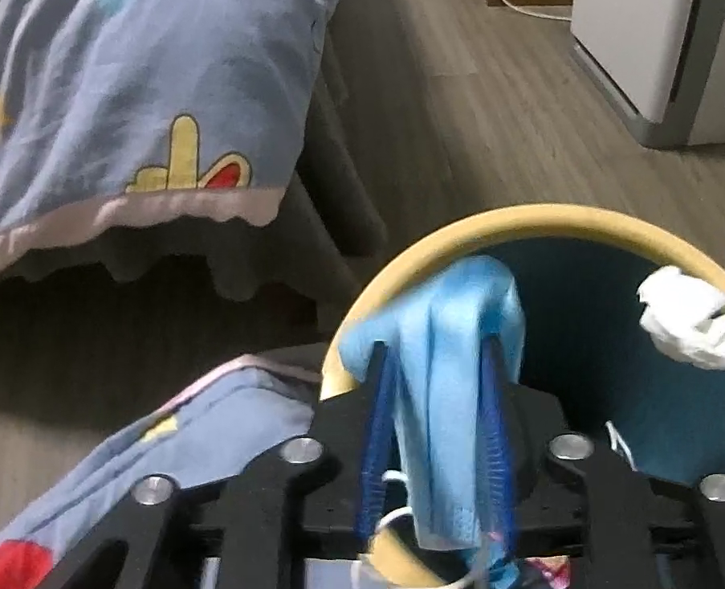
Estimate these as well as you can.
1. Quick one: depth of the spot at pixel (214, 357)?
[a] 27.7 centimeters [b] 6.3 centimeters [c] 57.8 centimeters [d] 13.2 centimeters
c
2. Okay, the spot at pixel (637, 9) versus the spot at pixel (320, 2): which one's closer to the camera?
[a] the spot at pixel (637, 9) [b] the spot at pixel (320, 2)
b
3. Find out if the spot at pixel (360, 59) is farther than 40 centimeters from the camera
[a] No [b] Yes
b
